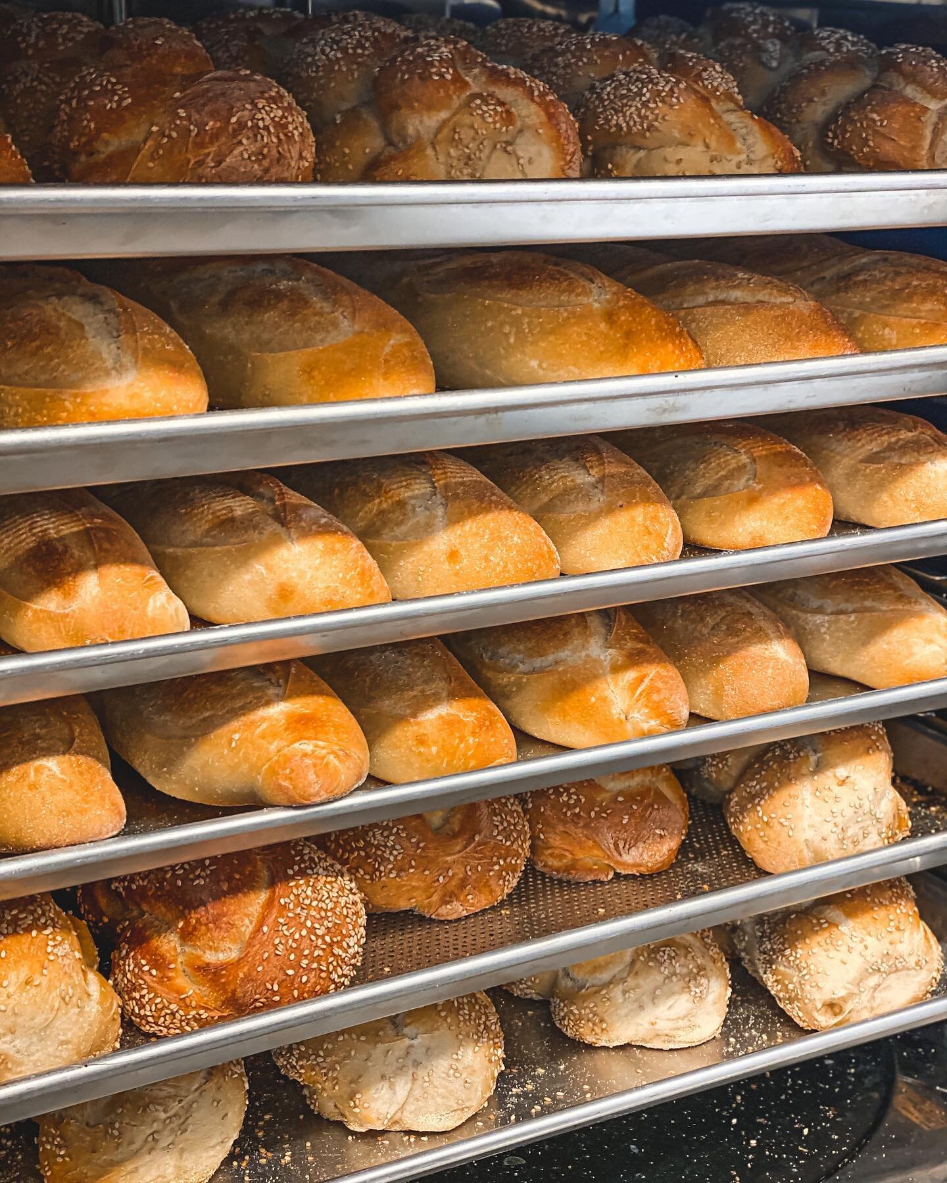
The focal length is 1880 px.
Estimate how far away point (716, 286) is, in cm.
111.2
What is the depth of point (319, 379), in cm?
97.3
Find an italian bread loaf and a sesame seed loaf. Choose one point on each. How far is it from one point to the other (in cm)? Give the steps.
Italian bread loaf: pixel (528, 319), depth ≈ 103.1 cm
Sesame seed loaf: pixel (404, 1067), depth ≈ 111.0 cm
Gap across the image ≈ 43.8 cm
Depth gap = 111.0 − 103.1 = 7.9 cm
Straight-line distance = √(gap across the image² + depth gap²) = √(43.8² + 7.9²) = 44.5 cm
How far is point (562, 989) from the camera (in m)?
1.194
